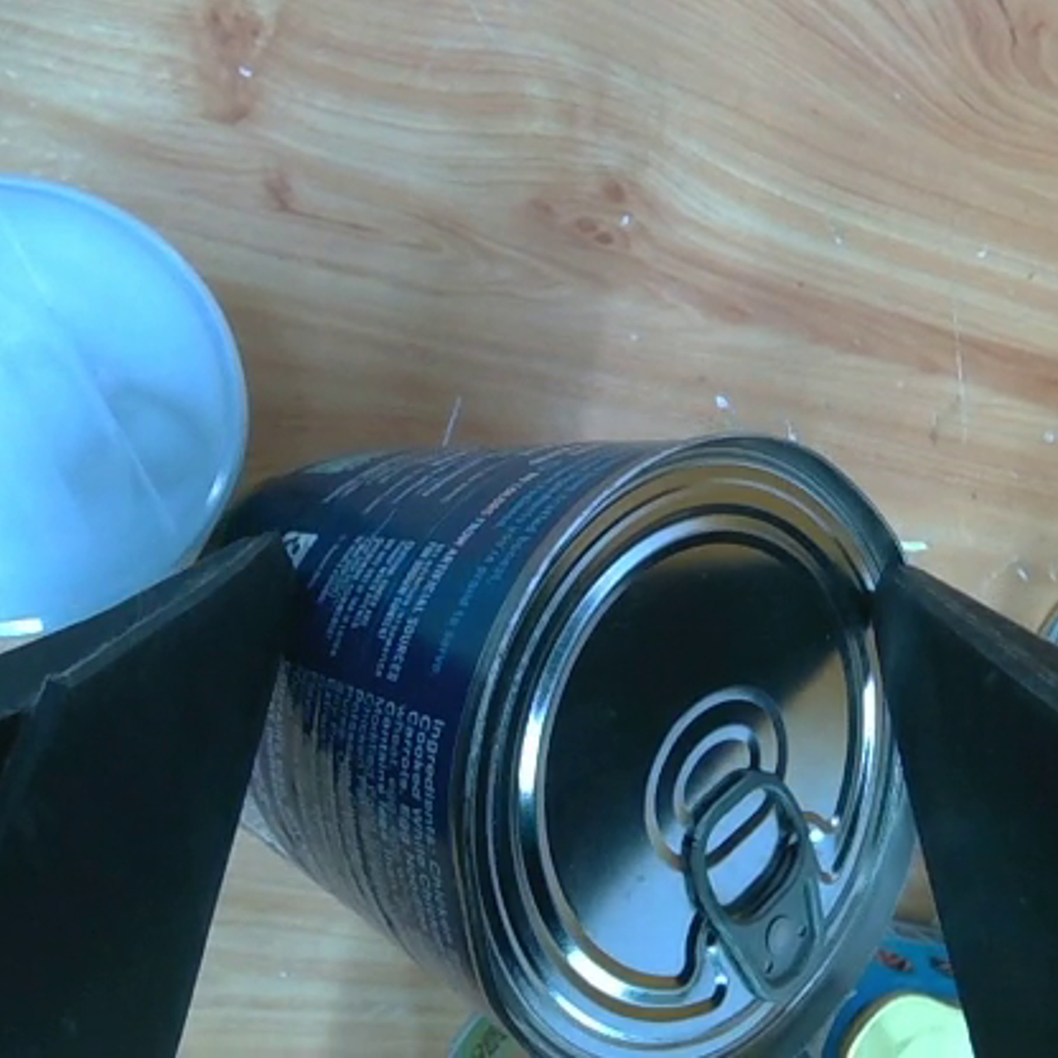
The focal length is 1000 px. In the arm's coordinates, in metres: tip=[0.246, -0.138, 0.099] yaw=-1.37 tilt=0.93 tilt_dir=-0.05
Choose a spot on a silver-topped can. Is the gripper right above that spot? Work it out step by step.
Silver-topped can: at (578, 741)
Spot straight below the gripper: (580, 580)
Offset right in the image ≈ -0.008 m
Offset up in the image ≈ -0.016 m
Image right, in the arm's axes = (cos(yaw), sin(yaw)) = (cos(-1.37), sin(-1.37)) = (0.199, -0.980)
Image up, in the arm's axes = (-sin(yaw), cos(yaw)) = (0.980, 0.199)
Move = offset right · image right + offset up · image up = -0.008 · (0.199, -0.980) + (-0.016) · (0.980, 0.199) = (-0.017, 0.005) m
Target = tip + move = (0.246, -0.138) + (-0.017, 0.005) = (0.229, -0.133) m
Distance to move = √((-0.017)² + 0.005²) = 0.018 m
Lined up (within 0.02 m)? 0.018 < 0.02, so yes
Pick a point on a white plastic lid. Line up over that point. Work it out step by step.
White plastic lid: at (1, 395)
Spot straight below the gripper: (580, 580)
Offset right in the image ≈ -0.082 m
Offset up in the image ≈ 0.026 m
Image right, in the arm's axes = (cos(yaw), sin(yaw)) = (cos(-1.37), sin(-1.37)) = (0.199, -0.980)
Image up, in the arm's axes = (-sin(yaw), cos(yaw)) = (0.980, 0.199)
Move = offset right · image right + offset up · image up = -0.082 · (0.199, -0.980) + 0.026 · (0.980, 0.199) = (0.009, 0.086) m
Target = tip + move = (0.246, -0.138) + (0.009, 0.086) = (0.255, -0.052) m
Distance to move = √(0.009² + 0.086²) = 0.086 m
Lined up to begin with (within 0.02 m)? 0.086 ≥ 0.02, so no
